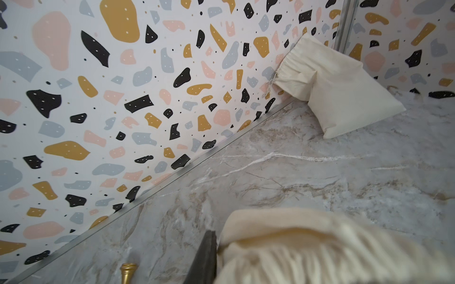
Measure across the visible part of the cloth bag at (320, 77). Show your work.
Real size ≈ 28.4 cm
Edge pixels: (292, 48), (367, 125)
Size in pixels = √((367 − 292)² + (125 − 48)²) = 107 px
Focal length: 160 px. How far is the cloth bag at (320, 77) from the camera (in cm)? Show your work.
Depth = focal length × real size ÷ size in pixels = 160 × 28.4 ÷ 107 = 42.5 cm
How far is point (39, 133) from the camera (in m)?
0.266
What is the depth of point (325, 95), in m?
0.399
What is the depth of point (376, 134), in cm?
38.7
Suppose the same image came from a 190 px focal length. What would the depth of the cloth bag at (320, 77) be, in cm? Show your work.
Depth = focal length × real size ÷ size in pixels = 190 × 28.4 ÷ 107 = 50.4 cm
